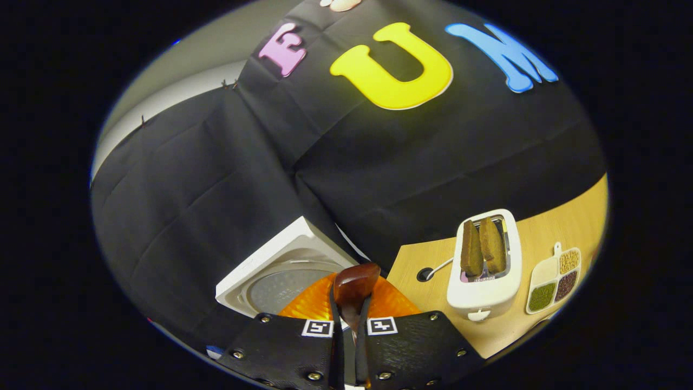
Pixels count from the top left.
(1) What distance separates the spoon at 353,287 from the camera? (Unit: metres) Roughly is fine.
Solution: About 0.09m from the camera.
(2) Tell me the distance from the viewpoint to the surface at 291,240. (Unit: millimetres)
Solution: 167mm, roughly.
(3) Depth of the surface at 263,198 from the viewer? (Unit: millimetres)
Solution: The camera is 726mm from the surface at 263,198.
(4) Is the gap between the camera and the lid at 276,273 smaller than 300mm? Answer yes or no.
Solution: yes
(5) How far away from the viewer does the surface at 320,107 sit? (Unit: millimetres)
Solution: Around 509mm.
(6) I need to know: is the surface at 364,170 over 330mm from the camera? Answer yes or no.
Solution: yes
